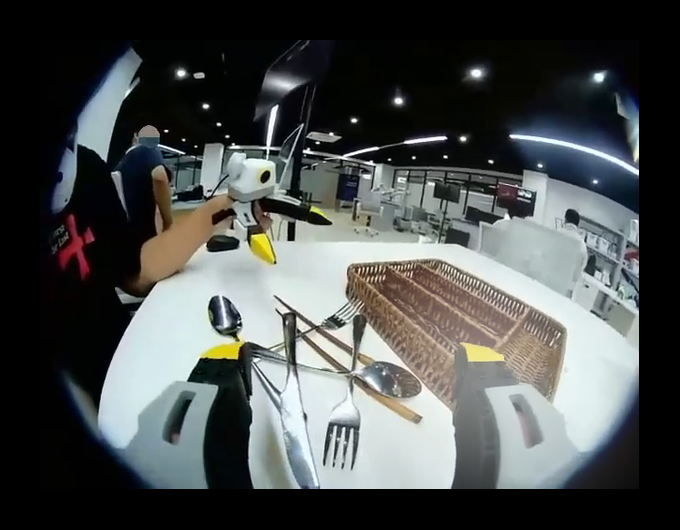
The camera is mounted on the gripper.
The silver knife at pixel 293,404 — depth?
5.4 inches, roughly.

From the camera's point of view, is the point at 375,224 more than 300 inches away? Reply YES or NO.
NO

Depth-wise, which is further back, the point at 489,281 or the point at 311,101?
The point at 311,101 is farther.

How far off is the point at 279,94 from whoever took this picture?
20.8 inches.

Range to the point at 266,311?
Estimated at 10.5 inches.

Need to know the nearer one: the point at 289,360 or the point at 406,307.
Pretty sure it's the point at 289,360.

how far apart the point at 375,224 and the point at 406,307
Straight line: 168.3 inches.

